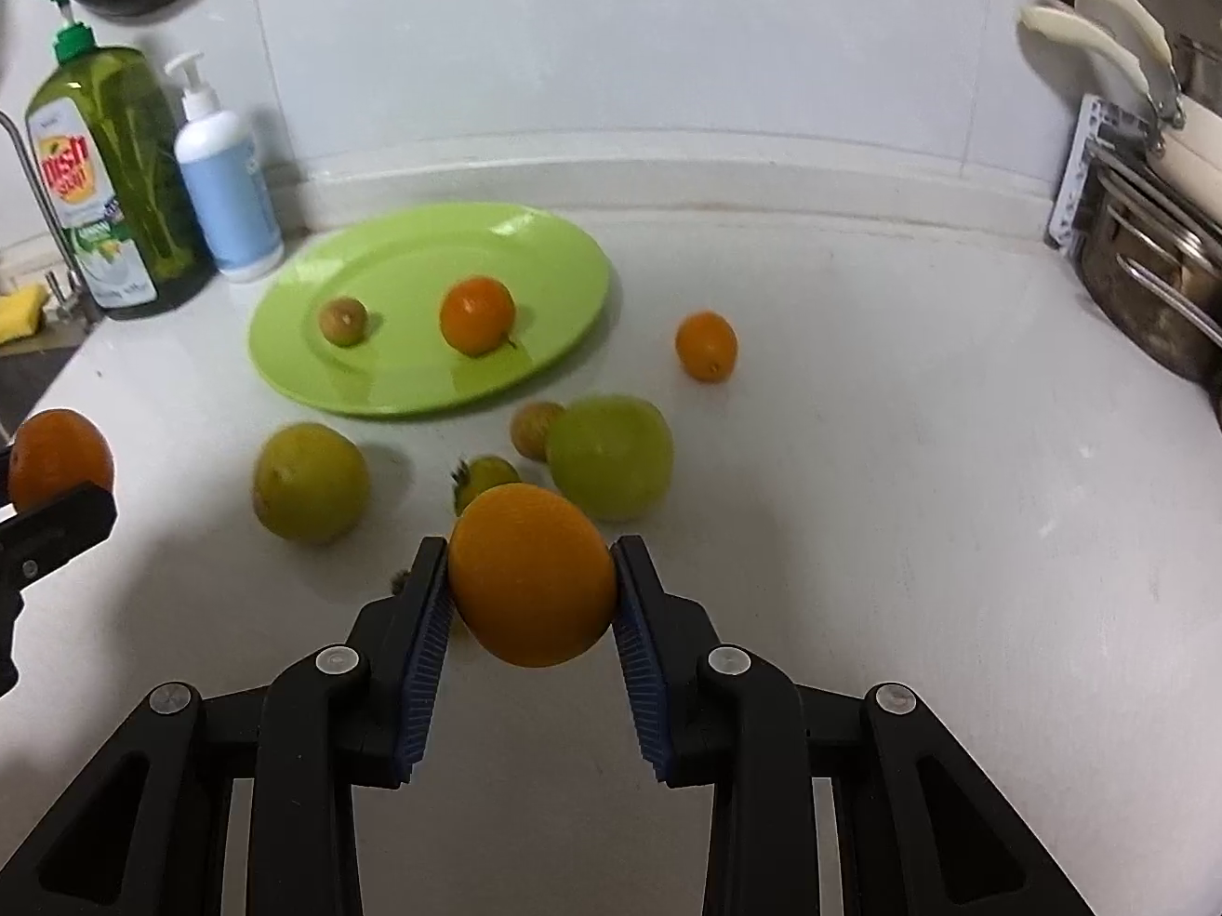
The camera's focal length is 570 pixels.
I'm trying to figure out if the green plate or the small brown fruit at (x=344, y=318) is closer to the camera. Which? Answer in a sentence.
The small brown fruit is closest.
